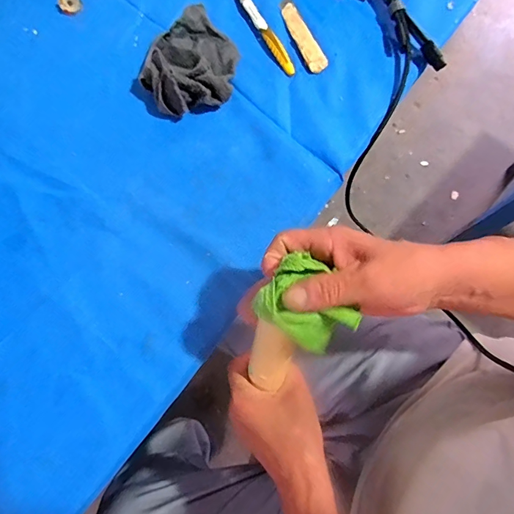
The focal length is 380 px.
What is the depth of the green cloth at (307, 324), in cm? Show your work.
Edge pixels: (276, 268), (356, 329)
Physical size ≈ 7.4 cm
Size in pixels = √((356 − 276)² + (329 − 268)²) = 101 px
Depth = focal length × physical size / size in pixels = 380 × 7.4 / 101 = 27.8 cm
